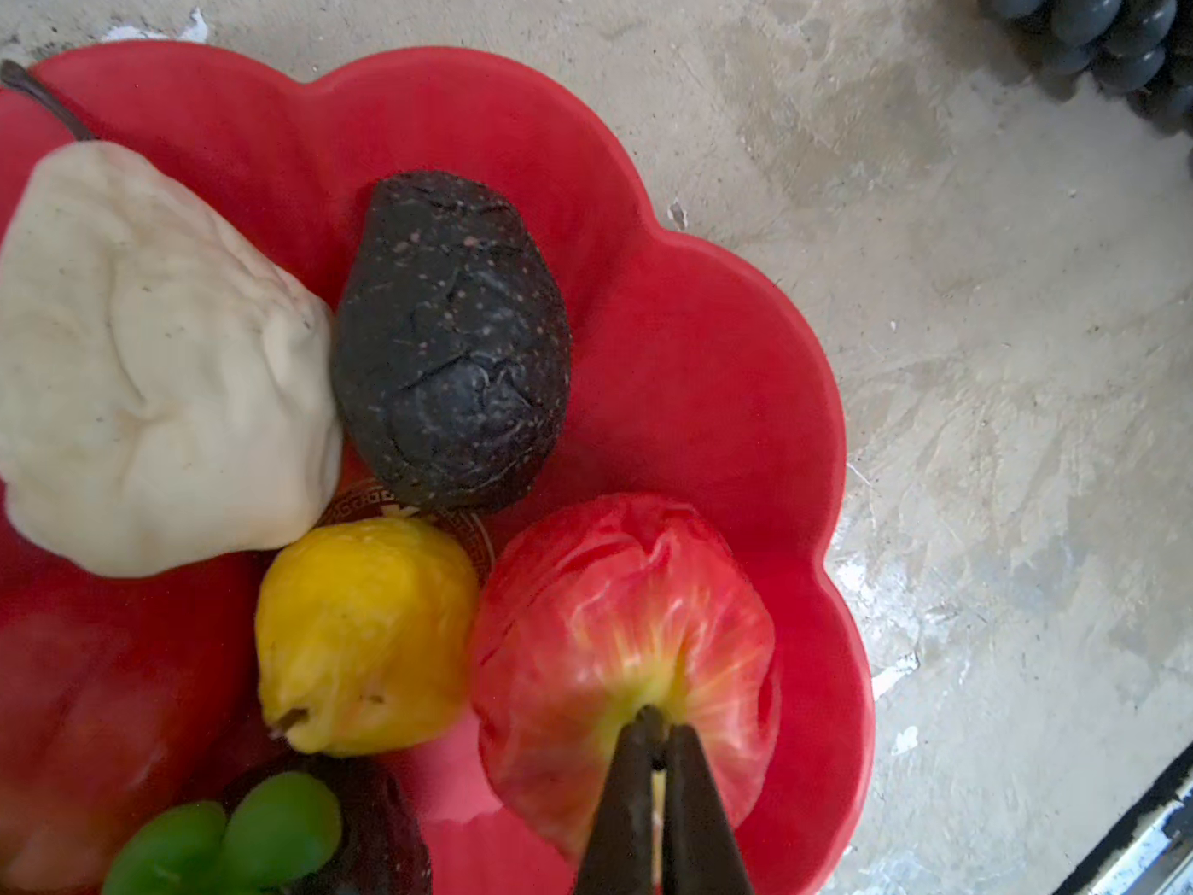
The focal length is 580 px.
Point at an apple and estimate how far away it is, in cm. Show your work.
Position in the image: (622, 615)
Endpoints: (473, 703), (774, 638)
Span in the image = √((774 - 473)² + (703 - 638)²) = 308 px
Actual span ≈ 5.8 cm
Distance from the camera = focal length · actual span / span in the image = 580 · 5.8 / 308 = 10.9 cm
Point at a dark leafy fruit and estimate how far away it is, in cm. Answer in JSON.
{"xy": [1089, 2], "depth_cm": 17.9}
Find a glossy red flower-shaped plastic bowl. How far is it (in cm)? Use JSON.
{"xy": [701, 408], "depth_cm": 16.4}
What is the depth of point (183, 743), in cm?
13.0
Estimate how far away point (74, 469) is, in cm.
10.6
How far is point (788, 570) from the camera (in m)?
0.149
